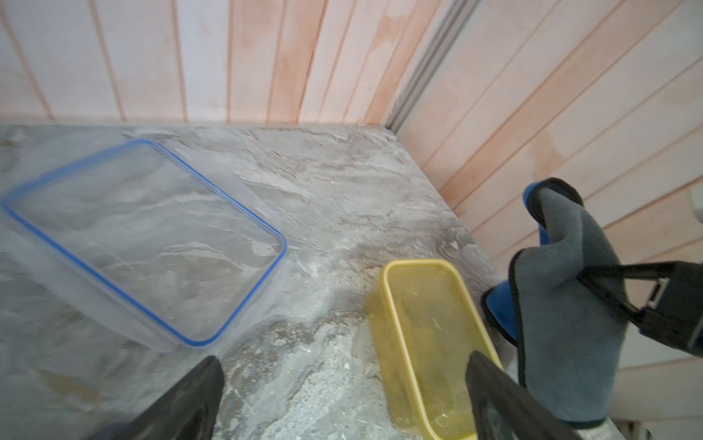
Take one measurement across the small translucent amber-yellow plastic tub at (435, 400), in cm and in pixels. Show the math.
Actual size ≈ 12.6 cm
Opposite edges: (379, 361), (488, 337)
Size in the image = √((488 − 379)² + (361 − 337)²) = 112 px
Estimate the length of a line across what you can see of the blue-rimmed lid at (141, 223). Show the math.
Actual size ≈ 24.1 cm
Opposite edges: (63, 166), (247, 301)
Size in the image = √((247 − 63)² + (301 − 166)²) = 228 px
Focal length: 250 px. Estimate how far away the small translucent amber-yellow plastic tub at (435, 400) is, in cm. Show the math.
Depth = focal length × actual size / size in the image = 250 × 12.6 / 112 = 28.1 cm
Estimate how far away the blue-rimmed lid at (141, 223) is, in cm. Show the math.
Depth = focal length × actual size / size in the image = 250 × 24.1 / 228 = 26.4 cm
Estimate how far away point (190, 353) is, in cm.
22.5
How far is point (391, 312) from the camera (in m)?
0.253
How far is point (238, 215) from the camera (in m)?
0.319
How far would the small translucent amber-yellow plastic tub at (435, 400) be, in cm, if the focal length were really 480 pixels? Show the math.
Depth = focal length × actual size / size in the image = 480 × 12.6 / 112 = 54.0 cm
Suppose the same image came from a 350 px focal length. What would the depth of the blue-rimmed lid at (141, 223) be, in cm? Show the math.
Depth = focal length × actual size / size in the image = 350 × 24.1 / 228 = 37.0 cm
